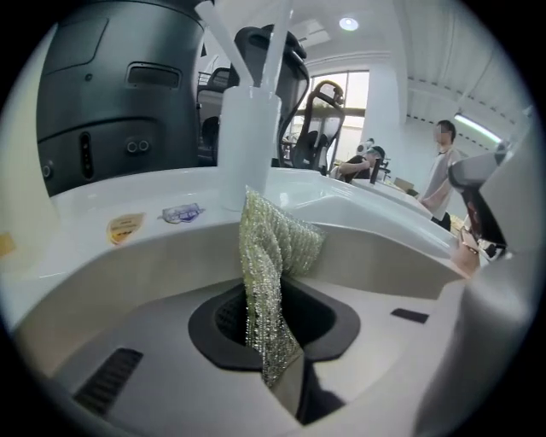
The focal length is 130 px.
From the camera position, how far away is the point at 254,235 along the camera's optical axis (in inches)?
3.39

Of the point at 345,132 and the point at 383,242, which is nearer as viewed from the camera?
the point at 383,242

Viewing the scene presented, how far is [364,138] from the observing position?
3.082m

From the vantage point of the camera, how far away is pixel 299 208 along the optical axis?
0.171 m

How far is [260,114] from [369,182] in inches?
37.10

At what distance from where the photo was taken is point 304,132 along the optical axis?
0.819 metres

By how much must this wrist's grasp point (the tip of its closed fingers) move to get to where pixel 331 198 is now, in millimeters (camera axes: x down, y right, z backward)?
(-85, 106, -119)

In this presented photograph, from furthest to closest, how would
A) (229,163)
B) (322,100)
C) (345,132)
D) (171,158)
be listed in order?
(345,132) > (322,100) > (171,158) > (229,163)

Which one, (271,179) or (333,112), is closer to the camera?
(271,179)

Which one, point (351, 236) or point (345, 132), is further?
point (345, 132)

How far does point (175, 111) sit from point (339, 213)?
0.436 metres

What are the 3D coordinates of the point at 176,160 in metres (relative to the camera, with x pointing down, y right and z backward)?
(-0.142, -0.245, -0.273)

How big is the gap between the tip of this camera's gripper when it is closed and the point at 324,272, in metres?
0.055

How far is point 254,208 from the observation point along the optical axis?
0.312ft

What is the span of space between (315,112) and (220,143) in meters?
0.979

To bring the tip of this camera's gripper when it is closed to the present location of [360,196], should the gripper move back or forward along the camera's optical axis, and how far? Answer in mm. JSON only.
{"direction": "forward", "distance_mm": 125}

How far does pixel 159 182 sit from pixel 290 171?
0.231 meters

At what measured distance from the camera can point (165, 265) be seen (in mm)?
70

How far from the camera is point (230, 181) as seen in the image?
0.117 metres

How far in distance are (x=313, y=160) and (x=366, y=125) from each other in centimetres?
398.8

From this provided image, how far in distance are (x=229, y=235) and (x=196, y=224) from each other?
1.24 inches

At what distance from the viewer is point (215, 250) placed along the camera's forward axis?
9.5 cm

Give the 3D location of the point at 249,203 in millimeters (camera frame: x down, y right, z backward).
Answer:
(-9, -16, -96)

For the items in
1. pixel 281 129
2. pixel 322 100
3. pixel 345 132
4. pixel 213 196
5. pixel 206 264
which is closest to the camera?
pixel 206 264

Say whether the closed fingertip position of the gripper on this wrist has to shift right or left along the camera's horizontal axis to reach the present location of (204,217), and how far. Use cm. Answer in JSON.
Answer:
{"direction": "left", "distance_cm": 7.0}

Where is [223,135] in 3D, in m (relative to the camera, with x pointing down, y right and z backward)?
(-0.070, -0.041, -0.099)

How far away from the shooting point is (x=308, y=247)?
0.109 metres
